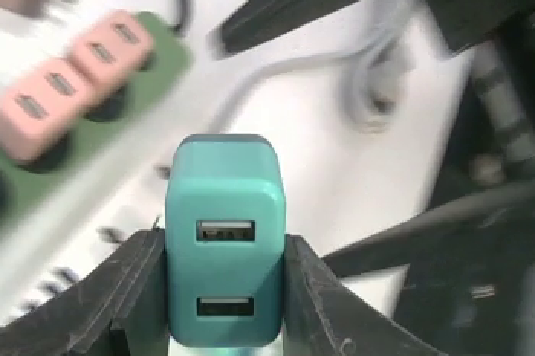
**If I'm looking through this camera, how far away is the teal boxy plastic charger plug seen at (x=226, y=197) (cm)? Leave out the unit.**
12.3

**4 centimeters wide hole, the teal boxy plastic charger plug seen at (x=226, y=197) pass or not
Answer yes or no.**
Yes

